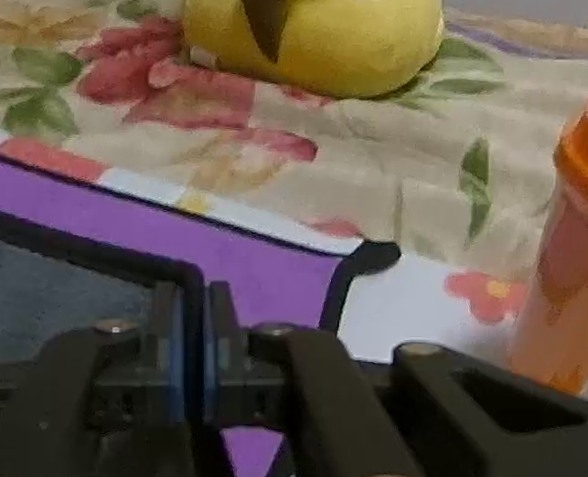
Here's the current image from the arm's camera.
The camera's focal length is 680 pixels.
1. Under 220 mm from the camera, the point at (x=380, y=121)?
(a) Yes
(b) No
b
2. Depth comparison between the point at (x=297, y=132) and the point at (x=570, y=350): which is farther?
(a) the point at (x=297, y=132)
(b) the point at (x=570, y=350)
a
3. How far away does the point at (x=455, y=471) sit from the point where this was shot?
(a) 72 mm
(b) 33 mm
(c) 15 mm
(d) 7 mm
a
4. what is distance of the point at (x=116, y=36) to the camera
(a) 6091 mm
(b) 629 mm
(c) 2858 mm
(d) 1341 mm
b
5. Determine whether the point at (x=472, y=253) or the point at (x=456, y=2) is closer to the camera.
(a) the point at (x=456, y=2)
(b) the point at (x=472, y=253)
b
